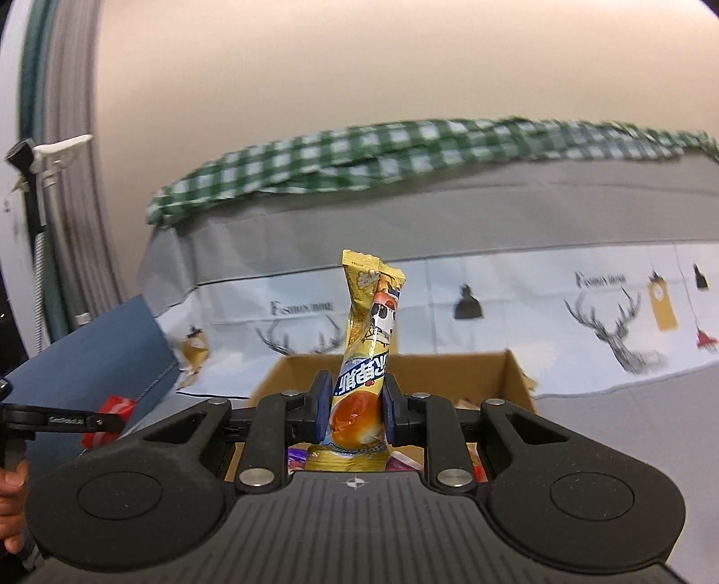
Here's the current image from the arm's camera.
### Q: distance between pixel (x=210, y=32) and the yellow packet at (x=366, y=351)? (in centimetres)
around 106.8 cm

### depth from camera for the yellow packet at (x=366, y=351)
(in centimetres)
around 12.6 cm

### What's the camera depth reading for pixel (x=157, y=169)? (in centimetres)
around 82.7 cm

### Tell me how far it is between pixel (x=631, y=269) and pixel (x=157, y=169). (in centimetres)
around 124.2 cm

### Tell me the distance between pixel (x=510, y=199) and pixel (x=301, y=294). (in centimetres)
around 44.8 cm

